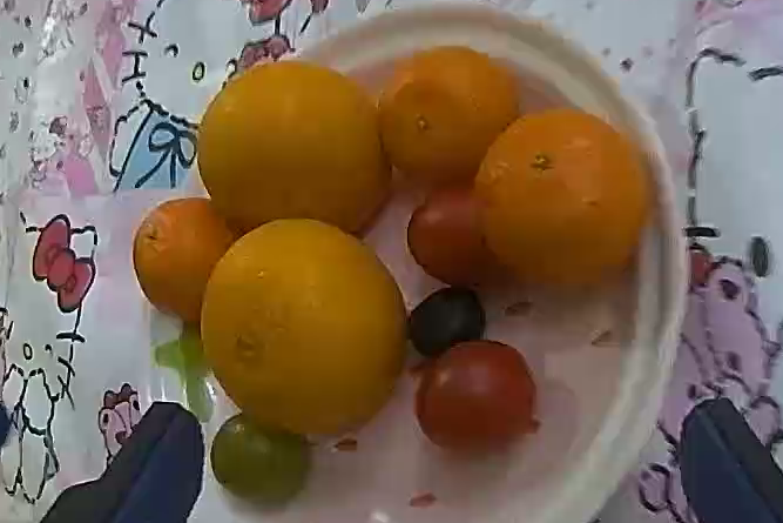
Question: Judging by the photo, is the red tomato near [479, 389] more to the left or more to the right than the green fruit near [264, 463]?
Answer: Right

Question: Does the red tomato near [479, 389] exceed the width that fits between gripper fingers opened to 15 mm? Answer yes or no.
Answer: Yes

